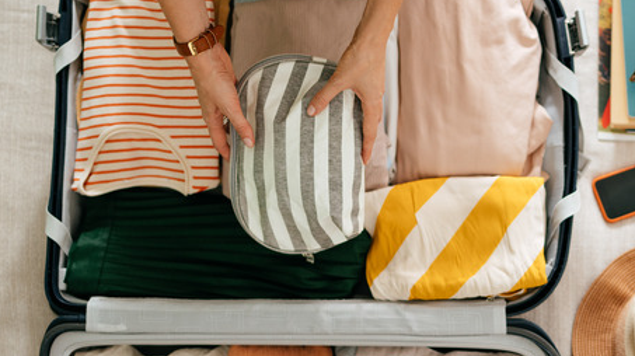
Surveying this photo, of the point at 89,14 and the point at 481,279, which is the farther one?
the point at 89,14

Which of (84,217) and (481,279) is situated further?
(84,217)

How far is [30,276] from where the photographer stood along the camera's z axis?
3.99ft

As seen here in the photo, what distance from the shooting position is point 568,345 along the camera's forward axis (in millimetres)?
1067

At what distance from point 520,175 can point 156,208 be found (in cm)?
63

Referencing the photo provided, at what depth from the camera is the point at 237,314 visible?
3.29 ft

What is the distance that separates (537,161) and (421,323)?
35 centimetres

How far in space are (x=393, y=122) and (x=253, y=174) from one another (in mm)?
274

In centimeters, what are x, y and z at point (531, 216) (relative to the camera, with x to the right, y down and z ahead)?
(35, 6, 94)

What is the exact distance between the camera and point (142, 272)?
1.04 m

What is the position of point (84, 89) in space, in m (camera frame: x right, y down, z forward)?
(-0.39, -0.15, 1.08)

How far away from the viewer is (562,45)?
101cm

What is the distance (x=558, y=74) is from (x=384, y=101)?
1.00 ft

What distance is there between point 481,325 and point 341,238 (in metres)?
0.28

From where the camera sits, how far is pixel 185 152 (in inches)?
40.6

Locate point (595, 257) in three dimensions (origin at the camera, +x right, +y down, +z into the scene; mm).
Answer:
(533, 152, 1090)

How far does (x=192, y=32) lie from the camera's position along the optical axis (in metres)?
0.84

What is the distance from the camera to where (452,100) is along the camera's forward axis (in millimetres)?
1008

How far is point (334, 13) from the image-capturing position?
105 centimetres

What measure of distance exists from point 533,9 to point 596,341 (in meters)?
0.63
